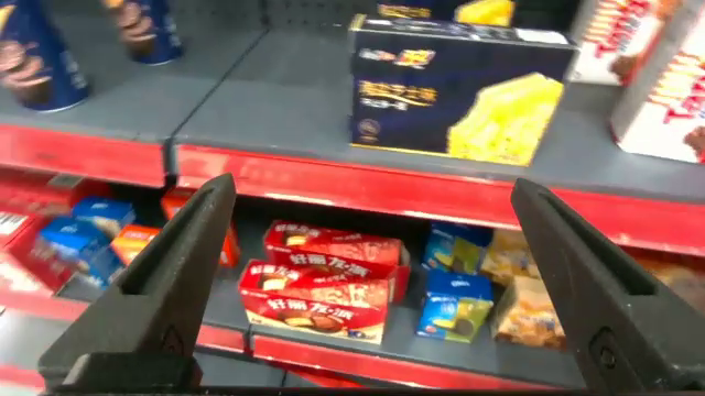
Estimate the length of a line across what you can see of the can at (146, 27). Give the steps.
Actual span ≈ 5.5 cm
Edges: (120, 37), (170, 18)
Apparent span = √((170 − 120)² + (37 − 18)²) = 53 px
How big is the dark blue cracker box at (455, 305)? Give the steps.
Actual span ≈ 8.2 cm
Edges: (425, 301), (488, 311)
Apparent span = √((488 − 425)² + (311 − 301)²) = 64 px
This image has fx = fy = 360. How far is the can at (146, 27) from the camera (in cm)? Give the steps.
Depth = focal length × actual span / apparent span = 360 × 5.5 / 53 = 37.4 cm
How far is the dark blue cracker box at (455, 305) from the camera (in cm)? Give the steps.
Depth = focal length × actual span / apparent span = 360 × 8.2 / 64 = 46.1 cm
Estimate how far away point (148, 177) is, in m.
0.313
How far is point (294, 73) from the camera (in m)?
0.384
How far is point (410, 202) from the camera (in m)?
0.277
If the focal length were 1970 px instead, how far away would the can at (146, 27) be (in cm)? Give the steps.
Depth = focal length × actual span / apparent span = 1970 × 5.5 / 53 = 204.4 cm
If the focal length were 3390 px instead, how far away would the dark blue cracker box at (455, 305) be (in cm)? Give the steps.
Depth = focal length × actual span / apparent span = 3390 × 8.2 / 64 = 434.3 cm
